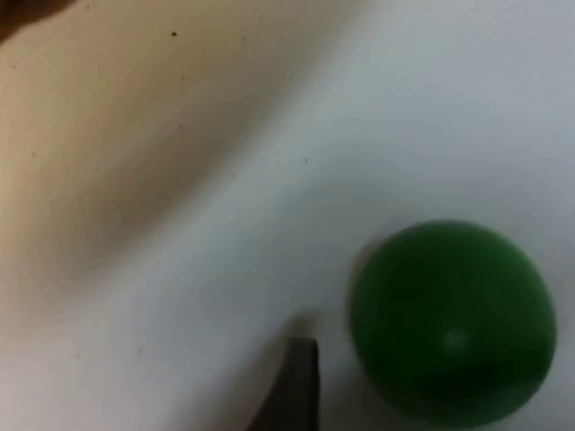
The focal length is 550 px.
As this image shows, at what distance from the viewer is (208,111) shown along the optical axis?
0.563 ft

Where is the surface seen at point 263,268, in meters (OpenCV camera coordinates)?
(-0.006, 0.011, 0.152)

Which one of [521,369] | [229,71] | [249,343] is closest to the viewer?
[521,369]

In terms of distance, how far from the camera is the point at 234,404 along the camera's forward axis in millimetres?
138

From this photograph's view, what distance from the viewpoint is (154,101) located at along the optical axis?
0.568 ft

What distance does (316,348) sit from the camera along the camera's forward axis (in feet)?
0.377

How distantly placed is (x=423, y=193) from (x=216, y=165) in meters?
0.062

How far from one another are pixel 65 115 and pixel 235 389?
0.100 meters

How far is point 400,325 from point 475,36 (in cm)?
11.8

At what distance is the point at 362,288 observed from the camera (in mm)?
127

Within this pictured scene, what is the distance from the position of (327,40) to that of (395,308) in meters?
0.103

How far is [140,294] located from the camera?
0.490 ft

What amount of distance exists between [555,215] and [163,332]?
115 mm

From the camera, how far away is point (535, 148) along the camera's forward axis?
0.555 ft

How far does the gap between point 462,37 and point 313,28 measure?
0.166 ft

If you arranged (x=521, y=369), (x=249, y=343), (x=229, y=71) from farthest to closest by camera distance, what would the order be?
1. (x=229, y=71)
2. (x=249, y=343)
3. (x=521, y=369)

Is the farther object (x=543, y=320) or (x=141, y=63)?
(x=141, y=63)

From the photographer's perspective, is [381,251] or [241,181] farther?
[241,181]

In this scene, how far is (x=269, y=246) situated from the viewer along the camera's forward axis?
0.155 m

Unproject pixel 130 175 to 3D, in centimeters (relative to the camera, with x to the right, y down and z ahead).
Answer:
(-4.6, -1.7, 16.3)

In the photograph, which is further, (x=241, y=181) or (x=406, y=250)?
(x=241, y=181)

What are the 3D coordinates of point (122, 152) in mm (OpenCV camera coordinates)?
(-50, -24, 167)

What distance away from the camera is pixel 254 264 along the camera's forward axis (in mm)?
153
